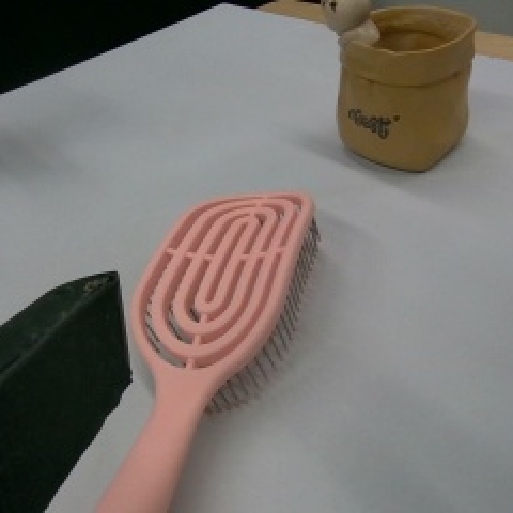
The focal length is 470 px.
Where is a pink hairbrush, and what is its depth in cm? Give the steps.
Pixel: (214, 311)
Edges: (134, 332), (267, 373)
Apparent size = sqrt((267 - 134)^2 + (373 - 332)^2) = 139 px
Actual size ≈ 5.8 cm
Depth = focal length * actual size / apparent size = 470 * 5.8 / 139 = 19.6 cm
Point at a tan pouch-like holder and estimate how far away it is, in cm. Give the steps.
Pixel: (405, 86)
Edges: (340, 82), (466, 93)
Apparent size = sqrt((466 - 340)^2 + (93 - 82)^2) = 126 px
Actual size ≈ 7.5 cm
Depth = focal length * actual size / apparent size = 470 * 7.5 / 126 = 28.0 cm
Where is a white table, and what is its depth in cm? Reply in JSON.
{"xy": [499, 321], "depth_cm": 20.5}
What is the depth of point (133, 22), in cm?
77.3
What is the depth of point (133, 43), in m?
0.580
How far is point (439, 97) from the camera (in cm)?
26.2
